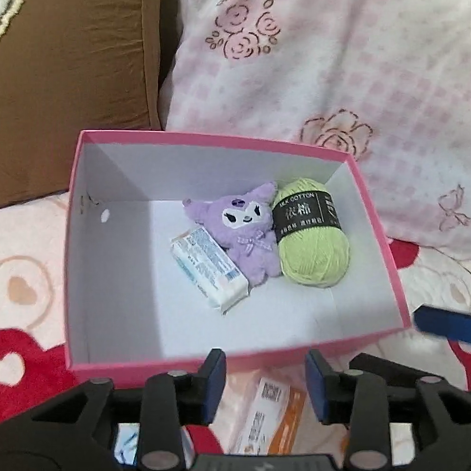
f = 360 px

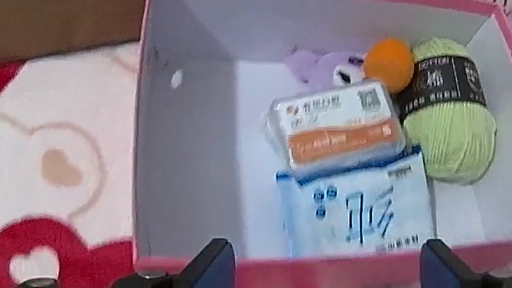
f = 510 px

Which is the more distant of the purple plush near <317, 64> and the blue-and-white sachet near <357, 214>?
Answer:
The purple plush
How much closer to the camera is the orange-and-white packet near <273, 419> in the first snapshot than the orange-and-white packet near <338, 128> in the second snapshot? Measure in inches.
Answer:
2.3 in
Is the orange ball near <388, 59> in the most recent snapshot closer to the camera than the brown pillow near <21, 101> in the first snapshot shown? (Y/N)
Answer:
N
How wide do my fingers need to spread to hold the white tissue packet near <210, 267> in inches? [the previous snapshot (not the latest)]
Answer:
1.8 in
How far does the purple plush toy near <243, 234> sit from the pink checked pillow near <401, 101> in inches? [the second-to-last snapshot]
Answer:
9.6 in
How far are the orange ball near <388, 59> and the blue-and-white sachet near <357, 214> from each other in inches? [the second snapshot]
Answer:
4.8 in
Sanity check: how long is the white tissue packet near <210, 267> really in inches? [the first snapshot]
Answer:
3.6 in
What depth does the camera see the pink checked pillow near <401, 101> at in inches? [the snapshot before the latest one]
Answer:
14.0 in
